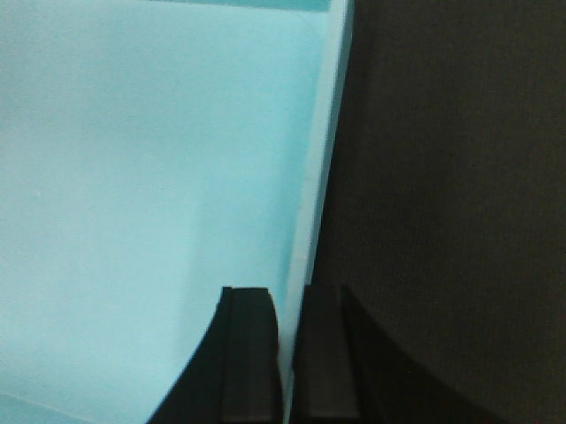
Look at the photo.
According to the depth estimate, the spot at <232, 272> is nineteen centimetres from the camera.
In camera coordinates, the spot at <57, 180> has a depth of twenty-one centimetres.
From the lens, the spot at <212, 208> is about twenty centimetres away.
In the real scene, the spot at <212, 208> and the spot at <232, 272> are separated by three centimetres, point to point.
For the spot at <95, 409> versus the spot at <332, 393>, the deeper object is the spot at <95, 409>.
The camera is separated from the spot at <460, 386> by twenty-two centimetres.
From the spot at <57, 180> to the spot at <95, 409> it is eleven centimetres.
